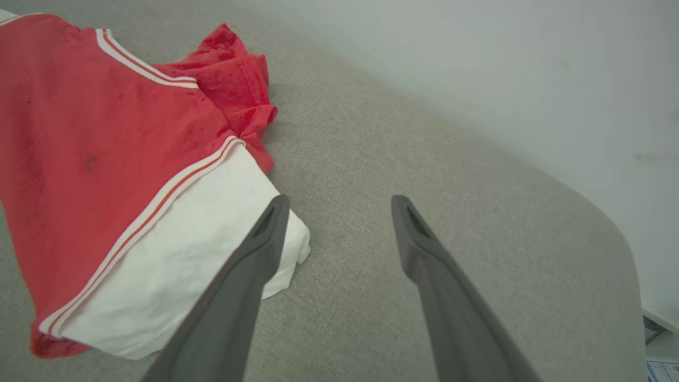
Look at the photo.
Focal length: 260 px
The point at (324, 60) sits 35.1 cm from the camera.
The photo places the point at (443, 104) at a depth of 48.4 cm.
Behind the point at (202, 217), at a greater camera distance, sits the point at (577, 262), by 10.2 cm.
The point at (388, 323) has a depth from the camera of 19.9 cm.
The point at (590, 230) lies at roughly 30.7 cm from the camera.
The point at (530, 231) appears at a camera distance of 27.6 cm.
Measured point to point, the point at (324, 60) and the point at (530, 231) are 32.6 cm apart.
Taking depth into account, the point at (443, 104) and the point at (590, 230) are 29.7 cm apart.
